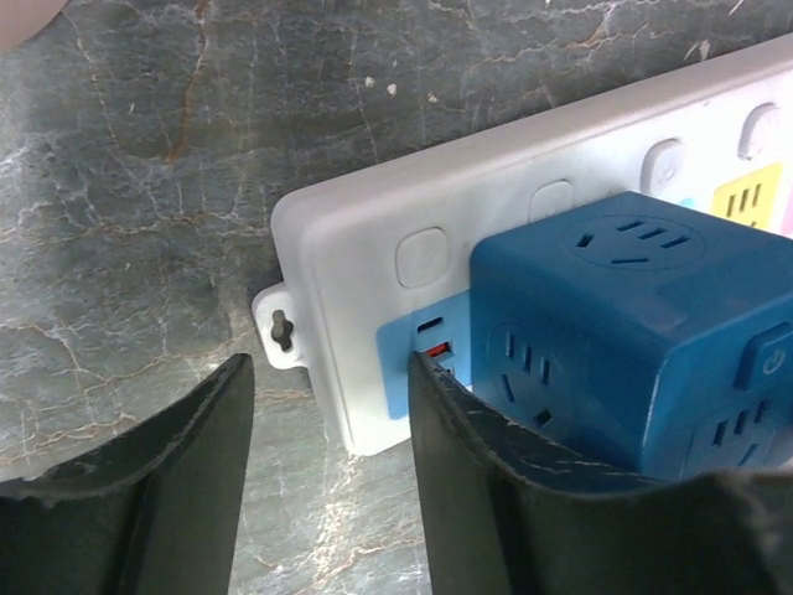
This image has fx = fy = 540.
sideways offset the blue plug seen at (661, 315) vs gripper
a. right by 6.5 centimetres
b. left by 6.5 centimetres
a

